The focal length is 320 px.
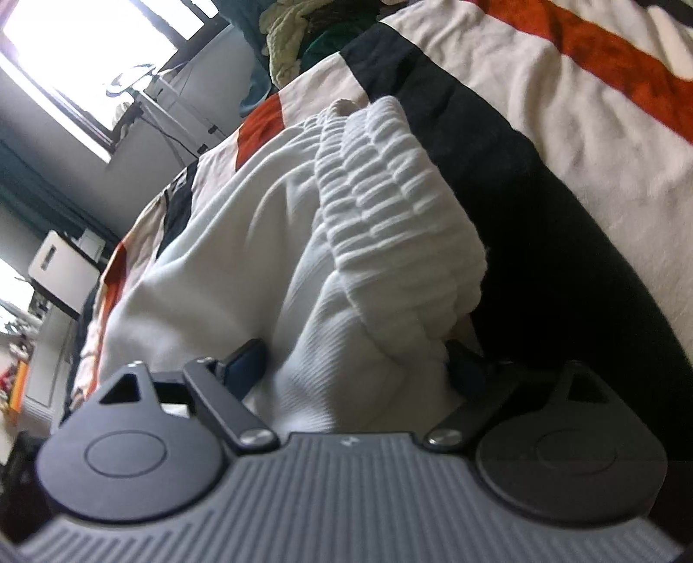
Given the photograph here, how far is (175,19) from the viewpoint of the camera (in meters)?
1.084

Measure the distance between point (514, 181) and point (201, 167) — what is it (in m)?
0.519

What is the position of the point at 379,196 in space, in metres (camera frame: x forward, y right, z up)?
(0.109, 0.009, 0.025)

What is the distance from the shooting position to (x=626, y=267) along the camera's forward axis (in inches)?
4.49

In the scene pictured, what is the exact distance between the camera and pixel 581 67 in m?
0.186

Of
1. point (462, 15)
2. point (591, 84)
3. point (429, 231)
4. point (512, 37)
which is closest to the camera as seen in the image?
point (429, 231)

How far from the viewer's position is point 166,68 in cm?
122.2

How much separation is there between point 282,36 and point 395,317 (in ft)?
3.949

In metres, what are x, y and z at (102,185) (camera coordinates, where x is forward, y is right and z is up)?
(1.430, -1.485, 0.497)

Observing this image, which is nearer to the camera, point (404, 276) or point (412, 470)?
point (412, 470)

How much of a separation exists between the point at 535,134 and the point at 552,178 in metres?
0.046

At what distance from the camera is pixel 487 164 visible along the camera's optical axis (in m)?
0.194

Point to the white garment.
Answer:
(260,260)

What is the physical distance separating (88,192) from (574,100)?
7.179 feet

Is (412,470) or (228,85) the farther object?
(228,85)

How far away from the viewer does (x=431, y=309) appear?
10.3 cm

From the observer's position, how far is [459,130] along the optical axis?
22.7 centimetres

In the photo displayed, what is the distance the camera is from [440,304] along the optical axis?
0.102 meters
